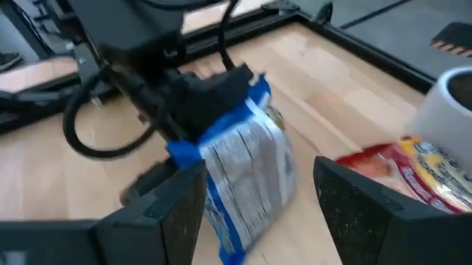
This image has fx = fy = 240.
[request] How far forward until the jaws are level with the packet near x=247, y=173?
[reply] The forward offset of the packet near x=247, y=173 from the gripper's fingertips along the approach axis is 2.8 inches.
[request] Which way, and how far, should the hand shift sideways to be centered on the packet near x=247, y=173?
[reply] To line the gripper up with the packet near x=247, y=173, it needs to move 0.1 inches left.
